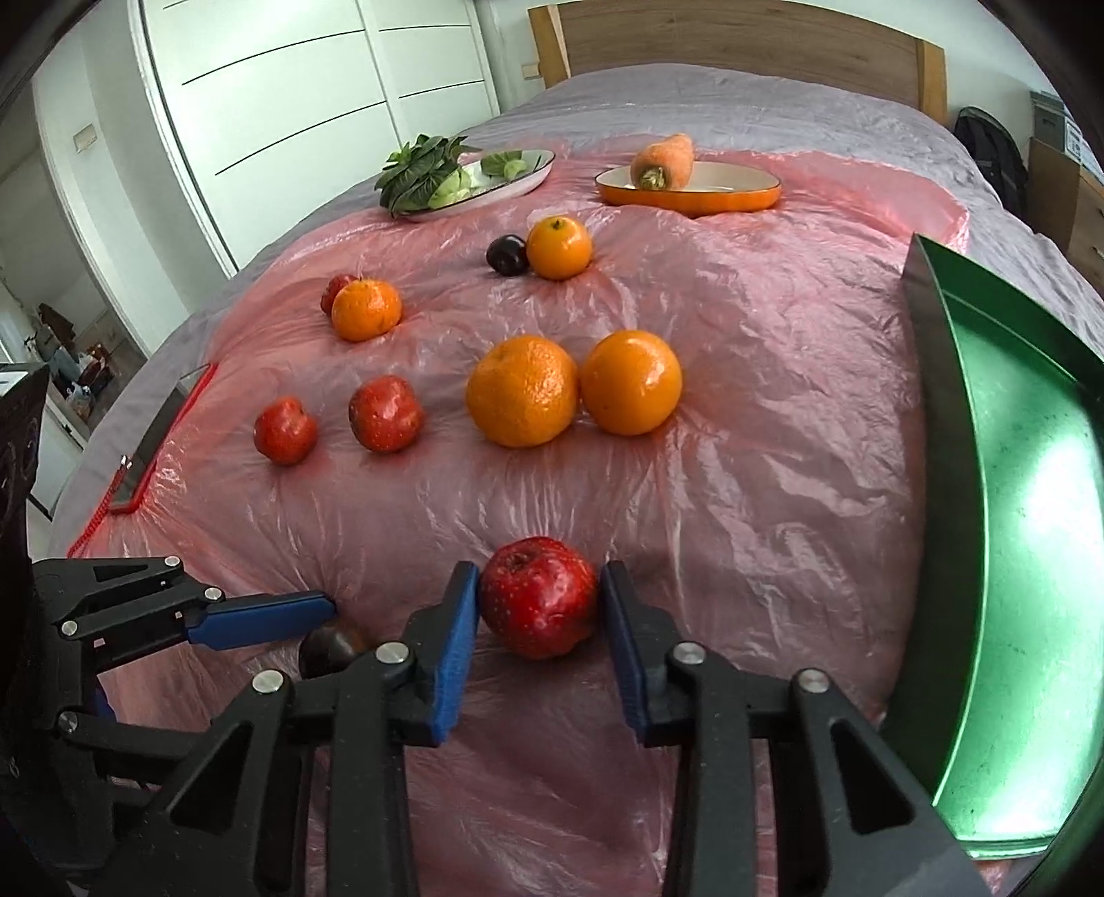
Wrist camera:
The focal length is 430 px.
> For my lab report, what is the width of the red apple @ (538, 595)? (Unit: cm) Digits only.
2.9
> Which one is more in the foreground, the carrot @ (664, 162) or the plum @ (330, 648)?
plum
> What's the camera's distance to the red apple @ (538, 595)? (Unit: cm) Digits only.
9.7
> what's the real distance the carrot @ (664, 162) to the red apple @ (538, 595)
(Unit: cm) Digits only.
33.5
